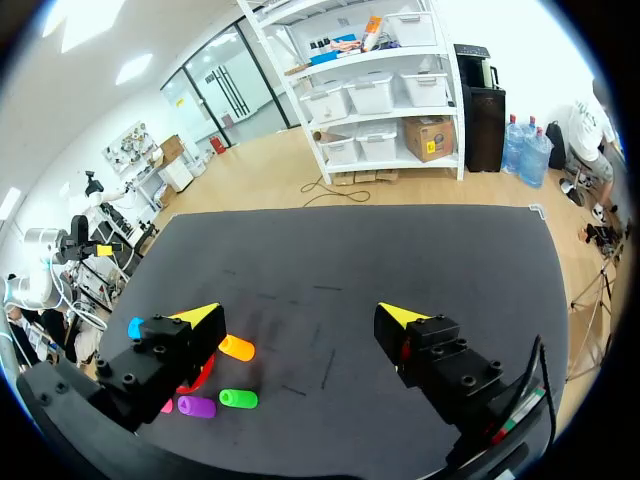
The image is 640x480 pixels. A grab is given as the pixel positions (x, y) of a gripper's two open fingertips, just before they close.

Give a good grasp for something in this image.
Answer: [[241, 383], [242, 413]]

